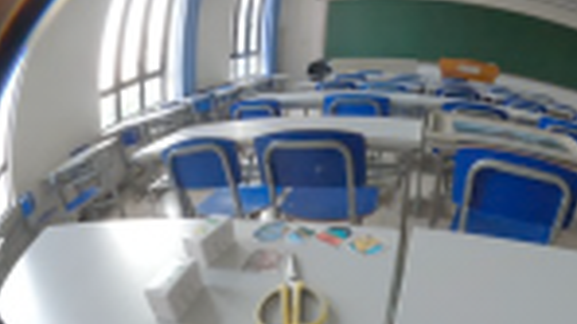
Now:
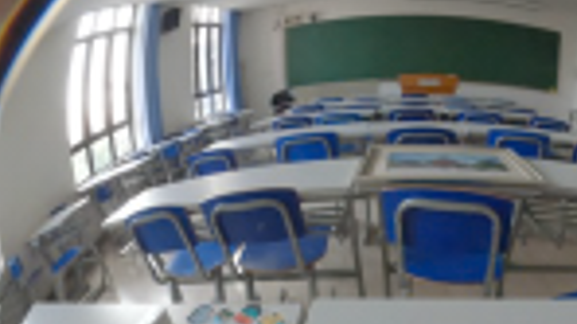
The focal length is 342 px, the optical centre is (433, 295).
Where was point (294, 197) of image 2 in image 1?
[360, 142]
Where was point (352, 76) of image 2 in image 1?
[392, 54]
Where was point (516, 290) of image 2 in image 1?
hidden
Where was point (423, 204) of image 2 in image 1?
[497, 166]
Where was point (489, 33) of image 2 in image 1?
[532, 29]
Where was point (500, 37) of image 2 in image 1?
[543, 34]
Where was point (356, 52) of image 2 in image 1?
[398, 31]
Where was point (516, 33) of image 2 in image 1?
[559, 32]
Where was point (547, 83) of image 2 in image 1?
out of view
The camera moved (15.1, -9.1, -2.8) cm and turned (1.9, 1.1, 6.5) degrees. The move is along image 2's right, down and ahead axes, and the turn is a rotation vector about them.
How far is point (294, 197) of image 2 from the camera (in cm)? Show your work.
Match in image 1: (360, 142)
Lens distortion: too large to triangulate
Depth by eye: about 97.8 cm
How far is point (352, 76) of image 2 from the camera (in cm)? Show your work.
Match in image 1: (392, 54)
Lens distortion: too large to triangulate
Depth by eye: about 546.5 cm
